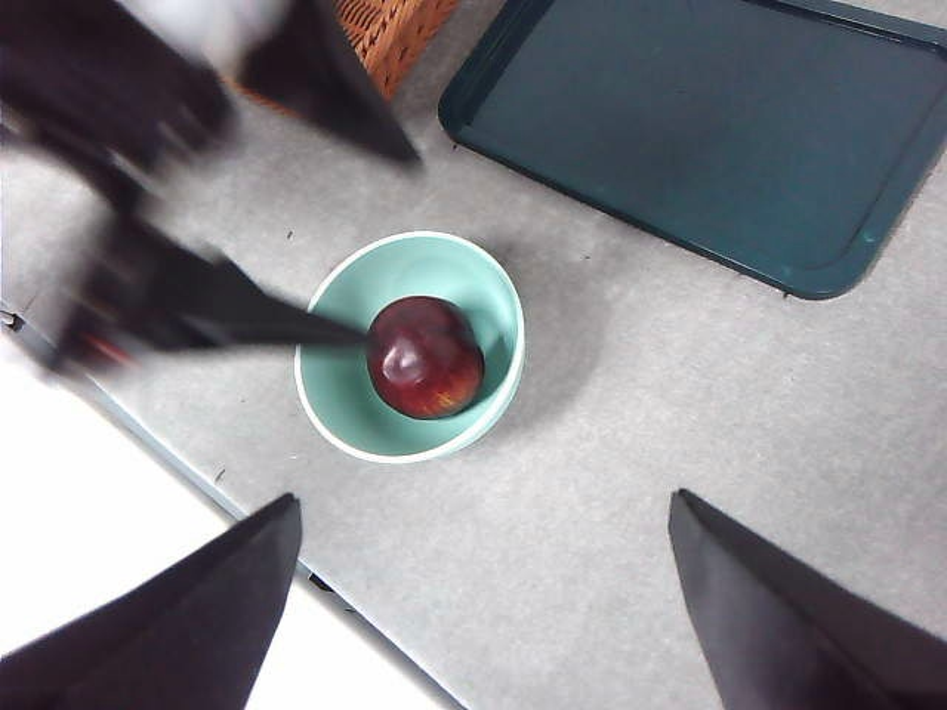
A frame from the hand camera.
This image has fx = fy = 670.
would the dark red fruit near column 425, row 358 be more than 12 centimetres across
No
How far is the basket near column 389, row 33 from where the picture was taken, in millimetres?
387 millimetres
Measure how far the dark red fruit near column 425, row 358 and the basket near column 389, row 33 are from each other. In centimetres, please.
20.1 centimetres
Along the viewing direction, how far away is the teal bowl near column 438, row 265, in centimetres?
35.4 centimetres
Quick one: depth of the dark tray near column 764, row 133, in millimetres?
363 millimetres
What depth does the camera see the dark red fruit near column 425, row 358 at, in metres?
0.318 metres
